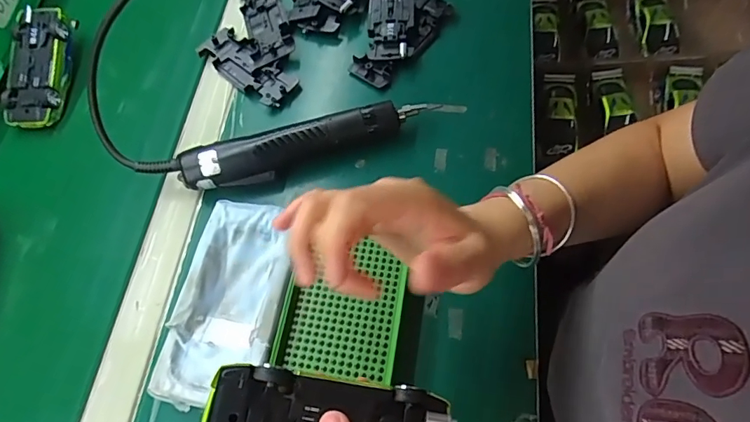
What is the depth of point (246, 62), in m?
0.49
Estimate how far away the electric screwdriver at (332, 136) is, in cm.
43.0
